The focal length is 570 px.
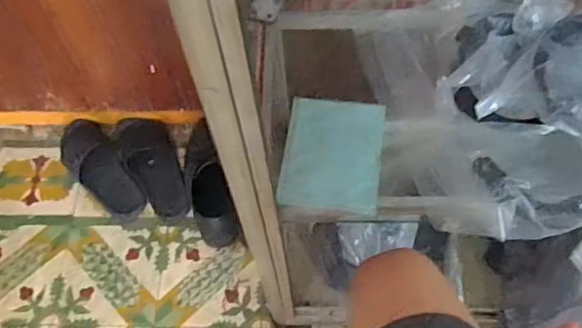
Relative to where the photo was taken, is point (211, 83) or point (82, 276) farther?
point (82, 276)

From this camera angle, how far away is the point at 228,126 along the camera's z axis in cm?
44.2

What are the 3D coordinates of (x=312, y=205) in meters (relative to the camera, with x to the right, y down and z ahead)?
(0.025, 0.048, 0.663)

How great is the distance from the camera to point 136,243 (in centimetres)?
114.8

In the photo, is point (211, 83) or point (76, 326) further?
point (76, 326)

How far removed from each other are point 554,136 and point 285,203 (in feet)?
1.040

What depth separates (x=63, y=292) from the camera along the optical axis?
1.094m

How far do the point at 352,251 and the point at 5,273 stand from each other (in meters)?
0.684

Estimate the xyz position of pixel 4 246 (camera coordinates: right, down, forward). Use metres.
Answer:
(-0.574, 0.165, 1.152)

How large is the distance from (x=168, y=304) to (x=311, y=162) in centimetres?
53.1

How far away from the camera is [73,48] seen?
1038mm

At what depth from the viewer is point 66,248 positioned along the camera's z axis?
3.739ft

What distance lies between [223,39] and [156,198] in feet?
2.843

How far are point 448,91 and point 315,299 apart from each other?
18.14 inches

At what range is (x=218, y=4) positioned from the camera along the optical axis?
1.061 ft

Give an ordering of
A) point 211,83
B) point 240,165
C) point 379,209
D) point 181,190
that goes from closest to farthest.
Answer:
1. point 211,83
2. point 240,165
3. point 379,209
4. point 181,190

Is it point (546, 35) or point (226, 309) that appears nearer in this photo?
point (546, 35)

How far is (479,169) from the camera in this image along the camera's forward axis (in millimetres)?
681

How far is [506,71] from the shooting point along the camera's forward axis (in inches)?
26.30

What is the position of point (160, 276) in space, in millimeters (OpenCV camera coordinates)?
(-252, 217, 1108)

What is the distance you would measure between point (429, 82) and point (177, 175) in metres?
0.621

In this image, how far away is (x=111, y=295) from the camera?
1.095 m

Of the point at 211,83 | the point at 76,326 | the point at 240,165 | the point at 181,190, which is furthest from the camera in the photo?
the point at 181,190
